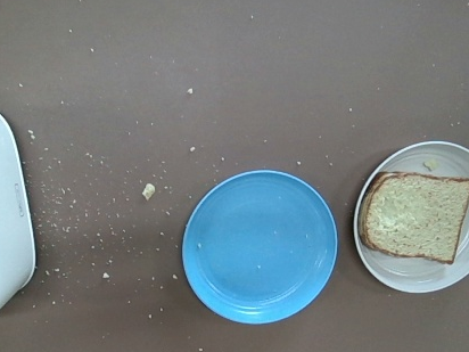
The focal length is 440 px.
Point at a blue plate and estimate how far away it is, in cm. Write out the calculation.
Location: (261, 237)
Edge pixels: (182, 247), (336, 247)
Span in the image = 336 - 182 = 154 px
Actual span ≈ 19.7 cm
Distance = focal length · actual span / span in the image = 440 · 19.7 / 154 = 56.3 cm
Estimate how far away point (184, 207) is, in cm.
56.1
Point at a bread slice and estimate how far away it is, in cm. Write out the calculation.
Location: (412, 212)
Edge pixels: (408, 256), (420, 174)
Span in the image = √((420 - 408)² + (256 - 174)²) = 83 px
Actual span ≈ 10.7 cm
Distance = focal length · actual span / span in the image = 440 · 10.7 / 83 = 56.7 cm
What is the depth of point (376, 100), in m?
0.554
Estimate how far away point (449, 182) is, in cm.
56.0
